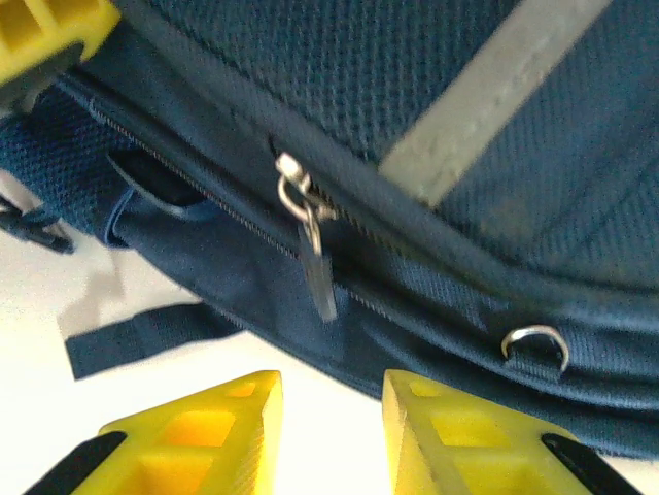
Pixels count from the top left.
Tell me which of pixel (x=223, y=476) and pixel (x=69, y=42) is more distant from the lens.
pixel (x=69, y=42)
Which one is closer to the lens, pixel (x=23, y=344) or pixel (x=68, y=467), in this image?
pixel (x=68, y=467)
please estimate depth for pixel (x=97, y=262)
23 cm
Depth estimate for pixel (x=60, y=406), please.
24 cm
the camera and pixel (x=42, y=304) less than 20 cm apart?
no
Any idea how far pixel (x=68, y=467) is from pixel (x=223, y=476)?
2 cm
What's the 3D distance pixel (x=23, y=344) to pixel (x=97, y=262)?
7 cm
